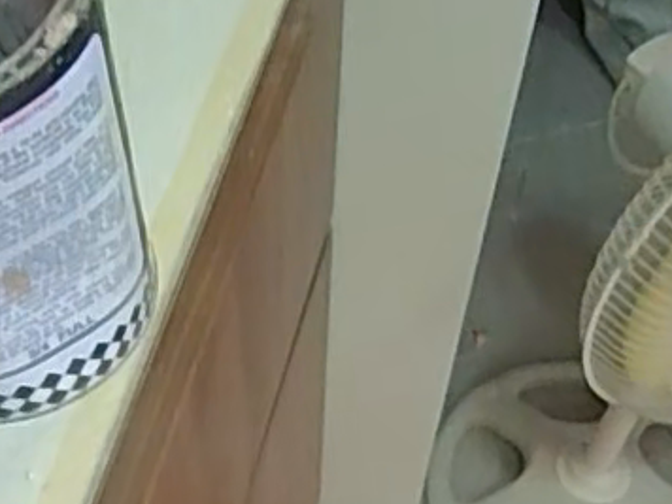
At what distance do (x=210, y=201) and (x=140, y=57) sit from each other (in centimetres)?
17.0

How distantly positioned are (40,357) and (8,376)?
0.67 inches

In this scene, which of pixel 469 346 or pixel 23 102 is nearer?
pixel 23 102

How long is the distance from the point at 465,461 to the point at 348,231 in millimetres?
499

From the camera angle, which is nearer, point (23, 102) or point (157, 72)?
point (23, 102)

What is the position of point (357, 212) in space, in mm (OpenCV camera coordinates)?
(22, -42, 1208)

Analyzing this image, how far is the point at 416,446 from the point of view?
139.1 centimetres

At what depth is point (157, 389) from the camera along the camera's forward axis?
528mm

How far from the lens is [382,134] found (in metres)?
1.13

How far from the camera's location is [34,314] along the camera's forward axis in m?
0.47

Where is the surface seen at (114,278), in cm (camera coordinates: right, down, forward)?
(-10.2, 1.2, 49.2)

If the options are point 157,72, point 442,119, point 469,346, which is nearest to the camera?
point 157,72

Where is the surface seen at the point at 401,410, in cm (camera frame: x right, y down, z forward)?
(8.0, 19.7, 134.6)

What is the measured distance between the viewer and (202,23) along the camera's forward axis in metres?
0.74

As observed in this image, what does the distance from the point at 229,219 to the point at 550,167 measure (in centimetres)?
144.2

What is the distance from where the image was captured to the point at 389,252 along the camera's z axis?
1.24 metres

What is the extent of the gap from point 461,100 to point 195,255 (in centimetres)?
56.9

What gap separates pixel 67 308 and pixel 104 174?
2.78 inches

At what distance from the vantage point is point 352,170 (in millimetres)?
1168

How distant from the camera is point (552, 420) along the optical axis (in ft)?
5.10

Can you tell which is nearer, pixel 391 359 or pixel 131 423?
pixel 131 423

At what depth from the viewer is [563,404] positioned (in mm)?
1566

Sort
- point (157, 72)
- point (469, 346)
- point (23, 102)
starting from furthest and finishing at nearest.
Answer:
1. point (469, 346)
2. point (157, 72)
3. point (23, 102)
